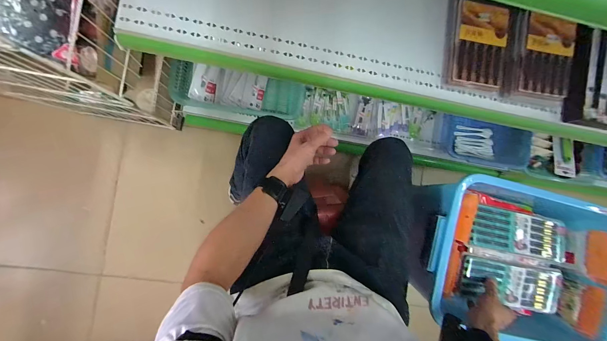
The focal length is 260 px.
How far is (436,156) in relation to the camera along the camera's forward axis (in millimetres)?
950

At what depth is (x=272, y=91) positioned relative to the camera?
87.2cm

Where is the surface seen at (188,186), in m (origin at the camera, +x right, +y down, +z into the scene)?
(-0.419, 0.059, 0.956)

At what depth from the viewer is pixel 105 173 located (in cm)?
98.5

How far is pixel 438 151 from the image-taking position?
93.8 cm

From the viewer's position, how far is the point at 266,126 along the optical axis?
615 mm

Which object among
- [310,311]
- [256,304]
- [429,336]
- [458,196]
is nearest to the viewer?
[310,311]

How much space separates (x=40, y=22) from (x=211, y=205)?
0.658 meters

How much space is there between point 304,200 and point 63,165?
3.178ft

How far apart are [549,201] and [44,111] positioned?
159.0 centimetres

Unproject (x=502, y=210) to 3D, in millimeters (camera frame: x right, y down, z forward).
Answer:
(510, 103, 675)

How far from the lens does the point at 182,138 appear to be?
95.0 centimetres

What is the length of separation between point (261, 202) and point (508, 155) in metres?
0.952

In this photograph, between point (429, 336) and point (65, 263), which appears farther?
point (65, 263)

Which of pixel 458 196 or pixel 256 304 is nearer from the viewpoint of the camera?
pixel 256 304

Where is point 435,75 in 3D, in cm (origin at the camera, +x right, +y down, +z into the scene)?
(27.6, -20.0, 55.2)

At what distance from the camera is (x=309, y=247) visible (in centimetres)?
48.8

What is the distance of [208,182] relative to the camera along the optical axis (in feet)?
3.240

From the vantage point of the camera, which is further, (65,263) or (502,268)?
(65,263)

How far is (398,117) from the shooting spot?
93.5cm

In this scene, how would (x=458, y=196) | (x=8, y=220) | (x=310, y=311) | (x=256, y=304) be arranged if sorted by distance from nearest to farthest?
(x=310, y=311) → (x=256, y=304) → (x=458, y=196) → (x=8, y=220)

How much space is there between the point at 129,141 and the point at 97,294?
57.6cm

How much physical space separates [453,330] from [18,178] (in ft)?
4.534
